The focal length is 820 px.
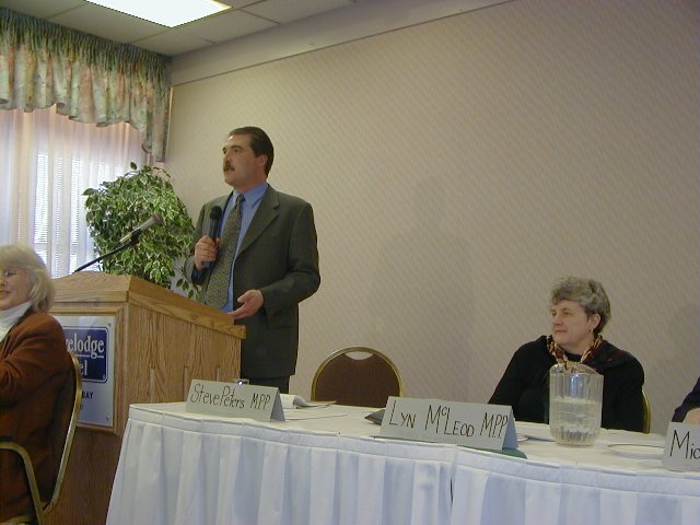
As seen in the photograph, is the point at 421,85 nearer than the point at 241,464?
No

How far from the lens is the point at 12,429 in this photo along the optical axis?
2.08m

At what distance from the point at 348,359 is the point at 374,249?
4.50ft

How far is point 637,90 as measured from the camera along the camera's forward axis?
3508 millimetres

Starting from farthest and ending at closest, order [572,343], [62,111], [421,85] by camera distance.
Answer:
[62,111]
[421,85]
[572,343]

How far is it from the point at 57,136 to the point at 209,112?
0.95 meters

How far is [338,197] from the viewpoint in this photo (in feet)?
14.9

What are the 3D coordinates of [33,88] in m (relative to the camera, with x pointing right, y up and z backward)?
(-1.87, 1.03, -4.85)

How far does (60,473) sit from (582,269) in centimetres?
238

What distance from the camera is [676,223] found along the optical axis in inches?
132

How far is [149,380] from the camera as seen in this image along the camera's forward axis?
2160 mm

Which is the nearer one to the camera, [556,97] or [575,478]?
[575,478]

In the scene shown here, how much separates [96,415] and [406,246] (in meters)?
2.31

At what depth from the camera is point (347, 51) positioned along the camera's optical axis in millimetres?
4574

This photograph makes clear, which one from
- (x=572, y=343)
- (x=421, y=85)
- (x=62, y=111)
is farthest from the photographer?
(x=62, y=111)

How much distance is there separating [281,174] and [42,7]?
1.65 metres

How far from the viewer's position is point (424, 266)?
13.6 ft

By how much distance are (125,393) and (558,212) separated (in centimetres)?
226

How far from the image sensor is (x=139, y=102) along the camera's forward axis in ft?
17.6

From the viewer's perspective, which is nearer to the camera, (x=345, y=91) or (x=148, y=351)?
(x=148, y=351)

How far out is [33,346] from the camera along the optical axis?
2.12 m

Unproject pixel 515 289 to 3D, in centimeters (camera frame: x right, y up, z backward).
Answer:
(77, -12, -381)

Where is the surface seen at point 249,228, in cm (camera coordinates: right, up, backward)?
(-35, 12, -291)
